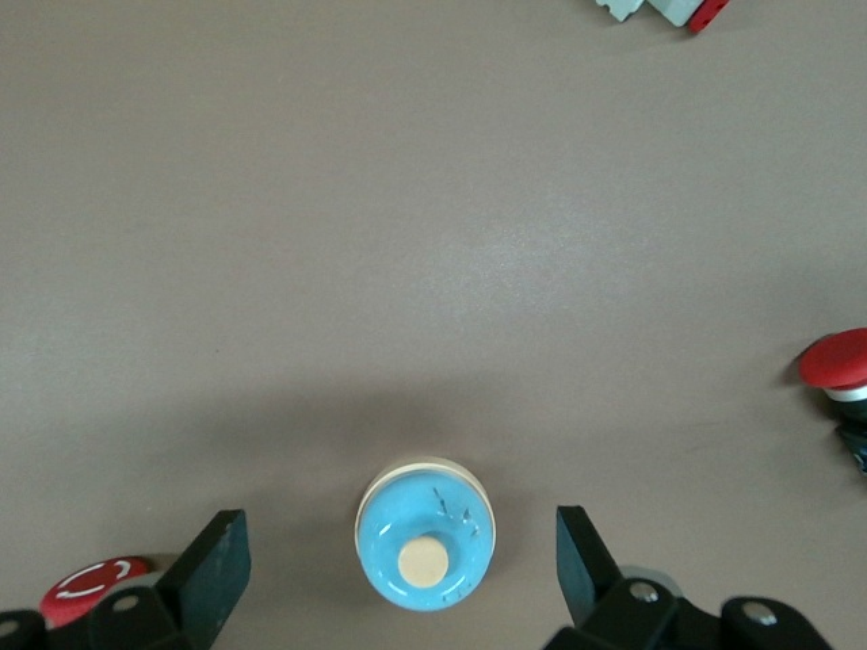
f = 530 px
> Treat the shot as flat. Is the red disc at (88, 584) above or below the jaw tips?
Below.
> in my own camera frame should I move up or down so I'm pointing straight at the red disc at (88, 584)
Down.
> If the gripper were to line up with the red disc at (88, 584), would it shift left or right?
Left.
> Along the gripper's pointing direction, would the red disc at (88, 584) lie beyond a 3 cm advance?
Yes.
